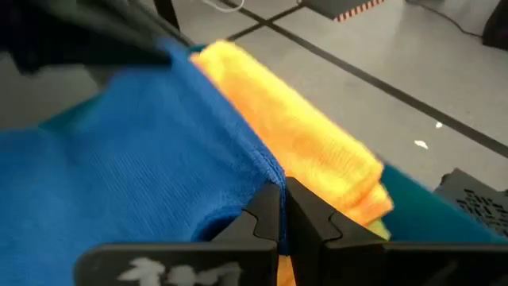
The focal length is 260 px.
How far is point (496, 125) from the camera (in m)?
1.334
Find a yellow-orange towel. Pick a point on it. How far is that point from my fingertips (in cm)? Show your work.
Where the fingertips would meet: at (279, 188), depth ≈ 10.9 cm
Yellow-orange towel: at (302, 136), depth ≈ 13.2 cm
Ahead = object depth - fingertip depth = 13.2 - 10.9 = 2.3 cm
Right of the fingertips ≈ 1.4 cm
Down from the fingertips ≈ -2.3 cm
Straight-line distance = √(ahead² + right² + down²) = √(2.3² + 1.4² + (-2.3)²) = 3.5 cm
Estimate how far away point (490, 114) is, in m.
1.383
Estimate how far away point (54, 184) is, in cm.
14.3
